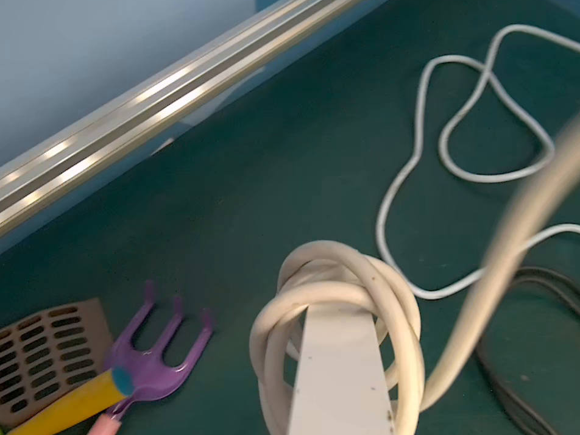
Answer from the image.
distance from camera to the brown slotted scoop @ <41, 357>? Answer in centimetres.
34.5 centimetres
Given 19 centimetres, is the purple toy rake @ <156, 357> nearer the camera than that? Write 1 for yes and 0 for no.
0
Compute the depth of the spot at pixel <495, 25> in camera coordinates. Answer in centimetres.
55.6 centimetres
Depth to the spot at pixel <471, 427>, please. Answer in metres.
0.302 metres
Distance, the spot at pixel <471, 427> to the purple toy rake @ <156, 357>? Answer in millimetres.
267 millimetres
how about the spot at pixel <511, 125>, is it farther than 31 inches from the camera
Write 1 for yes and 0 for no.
0
